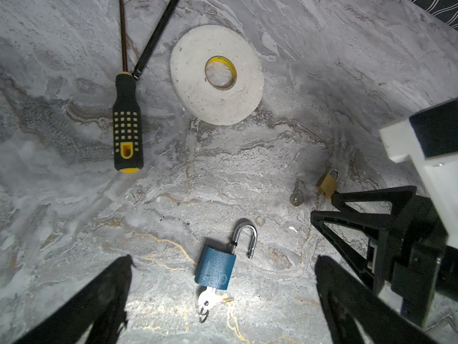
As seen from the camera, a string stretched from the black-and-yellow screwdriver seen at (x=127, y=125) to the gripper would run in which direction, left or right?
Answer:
right
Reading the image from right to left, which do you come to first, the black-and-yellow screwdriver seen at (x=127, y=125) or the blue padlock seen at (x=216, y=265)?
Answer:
the blue padlock
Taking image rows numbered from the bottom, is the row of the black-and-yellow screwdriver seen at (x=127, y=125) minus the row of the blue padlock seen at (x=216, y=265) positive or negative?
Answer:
positive
